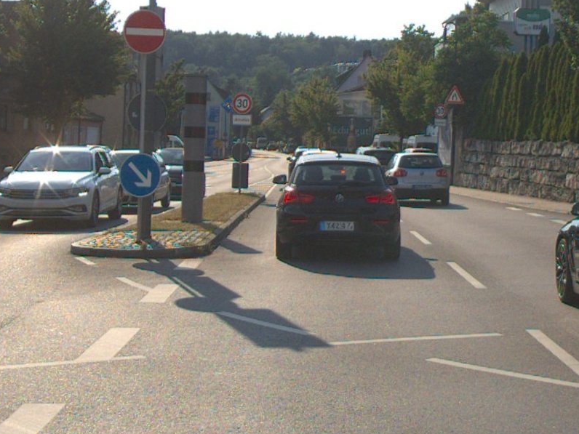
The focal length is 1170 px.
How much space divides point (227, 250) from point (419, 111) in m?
40.7

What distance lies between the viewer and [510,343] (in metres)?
9.46

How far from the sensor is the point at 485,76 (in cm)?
5187

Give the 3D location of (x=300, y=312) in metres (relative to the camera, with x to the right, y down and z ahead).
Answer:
(0.11, 0.85, 11.02)

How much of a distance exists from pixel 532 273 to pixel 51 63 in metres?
47.0

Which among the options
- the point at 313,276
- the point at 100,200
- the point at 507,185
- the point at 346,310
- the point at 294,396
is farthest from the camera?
the point at 507,185

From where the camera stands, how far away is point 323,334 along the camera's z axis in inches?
391

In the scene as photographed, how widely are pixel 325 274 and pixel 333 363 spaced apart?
6.08 m

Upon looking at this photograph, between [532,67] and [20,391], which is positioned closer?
[20,391]

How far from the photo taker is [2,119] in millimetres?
62595

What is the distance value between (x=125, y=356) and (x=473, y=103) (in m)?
44.7

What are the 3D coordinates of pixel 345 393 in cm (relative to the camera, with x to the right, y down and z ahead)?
(36, 107, 758)

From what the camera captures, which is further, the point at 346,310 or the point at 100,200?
the point at 100,200

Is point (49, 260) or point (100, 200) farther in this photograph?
point (100, 200)

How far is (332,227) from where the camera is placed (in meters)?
15.6

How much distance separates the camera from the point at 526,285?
13319 millimetres

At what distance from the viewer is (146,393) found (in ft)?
25.1

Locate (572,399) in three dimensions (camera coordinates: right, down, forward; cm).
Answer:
(178, 109, 737)

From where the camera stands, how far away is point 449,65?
170 feet

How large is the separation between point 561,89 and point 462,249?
22555 millimetres

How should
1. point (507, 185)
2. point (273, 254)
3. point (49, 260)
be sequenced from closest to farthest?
point (49, 260), point (273, 254), point (507, 185)

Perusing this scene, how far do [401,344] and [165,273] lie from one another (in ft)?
18.7

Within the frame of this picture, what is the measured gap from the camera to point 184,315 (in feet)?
36.0
